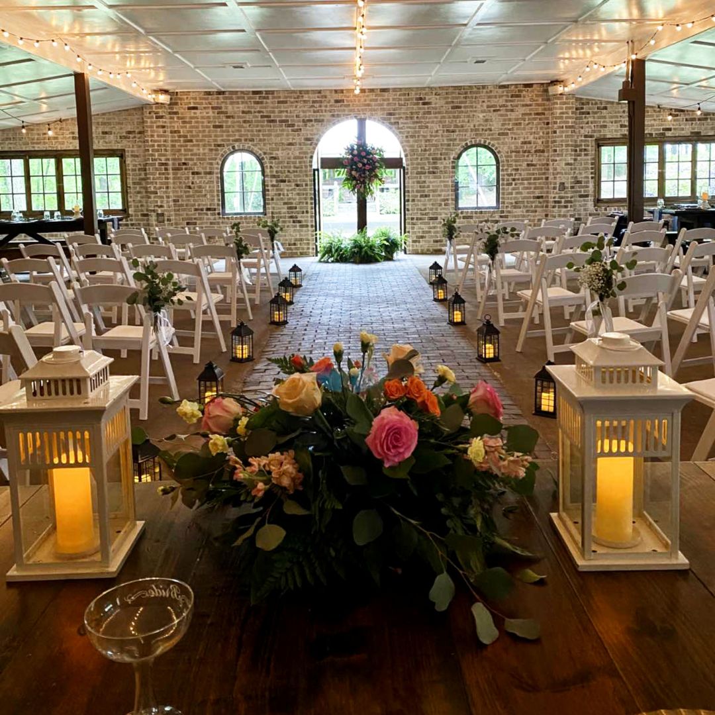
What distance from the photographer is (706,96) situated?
16109 mm

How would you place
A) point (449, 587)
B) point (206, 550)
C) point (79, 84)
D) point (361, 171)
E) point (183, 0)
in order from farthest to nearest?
point (361, 171), point (79, 84), point (183, 0), point (206, 550), point (449, 587)

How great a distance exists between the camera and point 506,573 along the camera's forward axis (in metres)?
1.33

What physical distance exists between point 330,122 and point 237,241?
30.0 ft

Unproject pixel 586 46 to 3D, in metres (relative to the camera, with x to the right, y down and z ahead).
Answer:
(3.51, -4.77, 12.60)

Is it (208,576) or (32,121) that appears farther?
(32,121)

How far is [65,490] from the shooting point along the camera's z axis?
1.49m

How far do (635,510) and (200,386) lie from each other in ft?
11.4

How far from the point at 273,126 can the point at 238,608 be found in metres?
17.1

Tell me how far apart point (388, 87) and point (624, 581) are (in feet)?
55.0

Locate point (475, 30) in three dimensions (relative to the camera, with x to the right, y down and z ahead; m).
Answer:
(1.60, -4.44, 11.17)

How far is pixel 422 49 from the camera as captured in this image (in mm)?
12680

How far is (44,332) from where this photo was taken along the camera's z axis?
5.77m

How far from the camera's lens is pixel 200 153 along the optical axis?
691 inches

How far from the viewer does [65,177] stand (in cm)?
1795

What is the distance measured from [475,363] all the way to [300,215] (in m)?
11.9

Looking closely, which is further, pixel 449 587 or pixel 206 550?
pixel 206 550

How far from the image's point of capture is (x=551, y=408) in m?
4.91

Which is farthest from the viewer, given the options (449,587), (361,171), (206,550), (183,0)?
(361,171)

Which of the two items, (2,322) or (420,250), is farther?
(420,250)

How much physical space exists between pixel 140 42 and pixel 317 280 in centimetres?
428

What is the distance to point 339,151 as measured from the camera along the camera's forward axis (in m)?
18.3

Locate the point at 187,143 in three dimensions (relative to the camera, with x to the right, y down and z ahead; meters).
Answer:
(-3.62, -4.56, 17.55)
